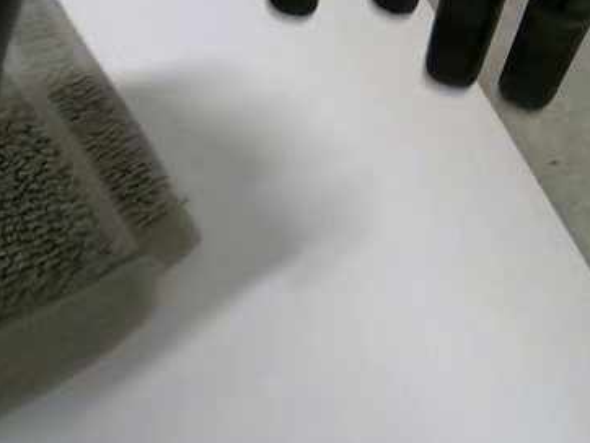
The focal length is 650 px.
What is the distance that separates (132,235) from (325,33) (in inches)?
7.88

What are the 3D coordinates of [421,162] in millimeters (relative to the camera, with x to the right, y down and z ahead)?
(75, -35, 384)

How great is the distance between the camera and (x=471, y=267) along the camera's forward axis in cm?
37.1

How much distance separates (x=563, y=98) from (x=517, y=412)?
0.27 m

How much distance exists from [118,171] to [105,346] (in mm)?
65

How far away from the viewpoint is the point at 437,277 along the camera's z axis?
340 mm

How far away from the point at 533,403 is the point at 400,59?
22.9 cm

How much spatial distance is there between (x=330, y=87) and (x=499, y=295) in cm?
15.8

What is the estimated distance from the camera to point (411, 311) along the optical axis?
31.0 centimetres

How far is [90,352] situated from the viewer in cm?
18.7

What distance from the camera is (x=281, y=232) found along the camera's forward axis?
26.9 centimetres

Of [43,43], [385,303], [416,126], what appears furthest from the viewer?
[416,126]

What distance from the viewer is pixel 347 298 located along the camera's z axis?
0.28 meters

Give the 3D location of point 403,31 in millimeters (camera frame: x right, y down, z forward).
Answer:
(76, -133, 452)

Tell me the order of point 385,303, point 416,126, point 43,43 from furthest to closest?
point 416,126 → point 385,303 → point 43,43

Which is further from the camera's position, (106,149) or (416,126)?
(416,126)

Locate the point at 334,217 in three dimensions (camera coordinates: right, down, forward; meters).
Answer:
(0.018, -0.002, 0.299)

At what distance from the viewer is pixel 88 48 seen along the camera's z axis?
0.24 m

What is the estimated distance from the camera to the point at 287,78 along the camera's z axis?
32.0 cm

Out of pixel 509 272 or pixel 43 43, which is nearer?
pixel 43 43

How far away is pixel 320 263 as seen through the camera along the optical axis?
0.28 m

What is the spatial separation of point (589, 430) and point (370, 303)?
192mm
